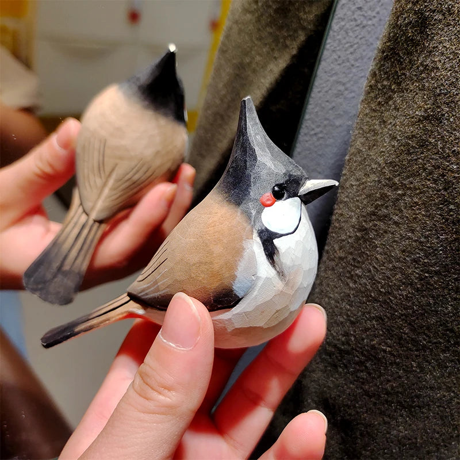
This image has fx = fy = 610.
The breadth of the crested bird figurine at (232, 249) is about 1.9 inches.
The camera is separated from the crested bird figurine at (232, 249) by 7.8 inches.
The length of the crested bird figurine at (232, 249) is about 4.1 inches.
